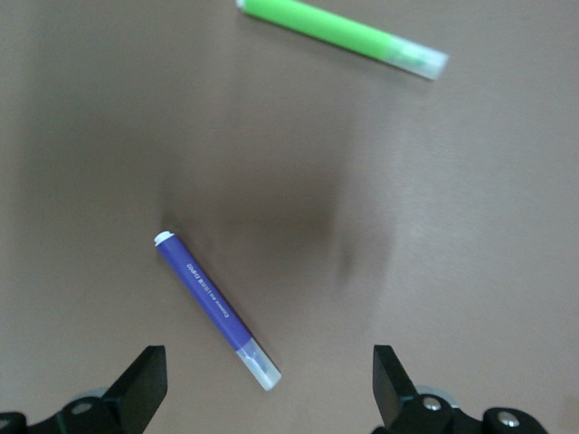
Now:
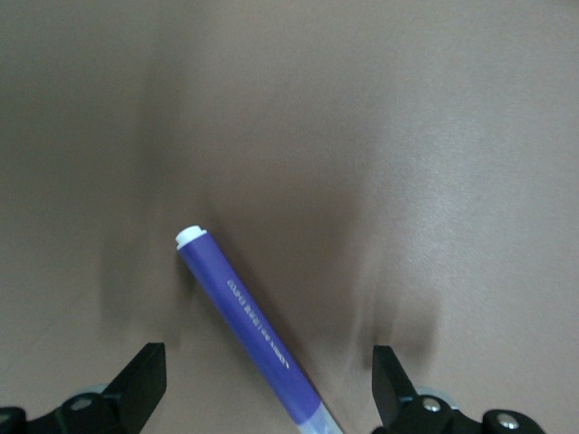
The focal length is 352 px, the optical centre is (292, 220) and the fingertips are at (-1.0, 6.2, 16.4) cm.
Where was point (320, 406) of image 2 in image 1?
[251, 339]
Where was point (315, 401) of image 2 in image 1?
[247, 337]
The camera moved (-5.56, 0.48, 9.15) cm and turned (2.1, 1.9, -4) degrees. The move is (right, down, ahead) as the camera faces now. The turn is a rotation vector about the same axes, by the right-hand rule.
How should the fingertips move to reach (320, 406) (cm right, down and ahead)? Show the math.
Match in image 1: (251, 339)
Lens distortion: small
Corrected for the turn = (251, 339) rotated by (-2.1, -1.9, 4) degrees = (230, 351)
Shift in x = 230 - 320 = -90 px
Pixels from centre = 230 - 292 = -62 px
Depth = (focal length · move right - pixels from centre · move ahead) / shift = (352 · (-5.56) - (-62) · 9.15) / (-90) = (-1957.12 - (-567.3)) / (-90) = -1389.82 / (-90) = 15.4 cm
Right of the camera = (x - centre x) · depth / focal length = (320 - 292) · 15.4 / 352 = 1.2 cm
Down from the camera = (y - centre y) · depth / focal length = (406 - 220) · 15.4 / 352 = 8.1 cm
Offset = (right, down, depth) - fingertips = (1.2, 8.1, 15.4) - (-1.0, 6.2, 16.4) = (2.2, 1.9, -1.0) cm
If I closed now, would that point be between the fingertips? no
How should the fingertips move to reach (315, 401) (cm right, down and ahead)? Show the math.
Match in image 1: (247, 337)
Lens distortion: small
Corrected for the turn = (247, 337) rotated by (-2.1, -1.9, 4) degrees = (226, 348)
Shift in x = 226 - 315 = -89 px
Pixels from centre = 226 - 292 = -66 px
Depth = (focal length · move right - pixels from centre · move ahead) / shift = (352 · (-5.56) - (-66) · 9.15) / (-89) = (-1957.12 - (-603.9)) / (-89) = -1353.22 / (-89) = 15.2 cm
Right of the camera = (x - centre x) · depth / focal length = (315 - 292) · 15.2 / 352 = 1.0 cm
Down from the camera = (y - centre y) · depth / focal length = (401 - 220) · 15.2 / 352 = 7.8 cm
Offset = (right, down, depth) - fingertips = (1.0, 7.8, 15.2) - (-1.0, 6.2, 16.4) = (2.0, 1.6, -1.2) cm
If I closed now, would that point be between the fingertips? maybe
